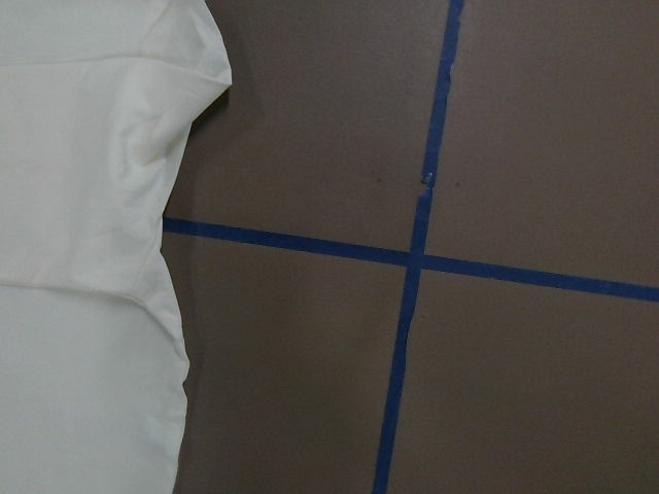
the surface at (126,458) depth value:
0.324 m.
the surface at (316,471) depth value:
0.329 m.
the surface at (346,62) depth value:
0.333 m.
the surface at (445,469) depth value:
0.329 m.
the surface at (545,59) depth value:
0.333 m.
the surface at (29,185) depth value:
0.328 m.
